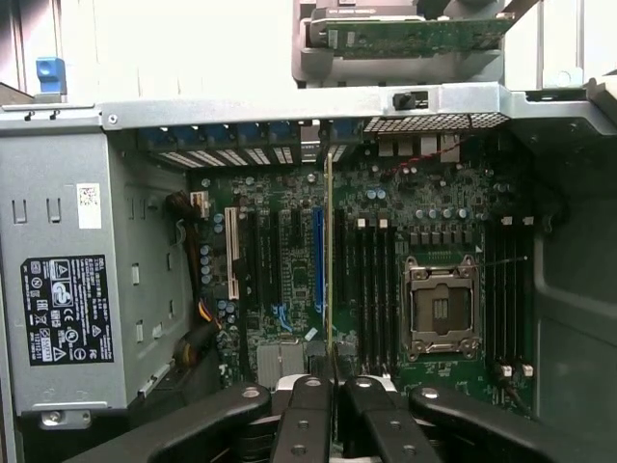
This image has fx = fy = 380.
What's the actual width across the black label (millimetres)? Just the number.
49

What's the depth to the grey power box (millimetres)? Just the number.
217

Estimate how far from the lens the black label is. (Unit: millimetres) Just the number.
222

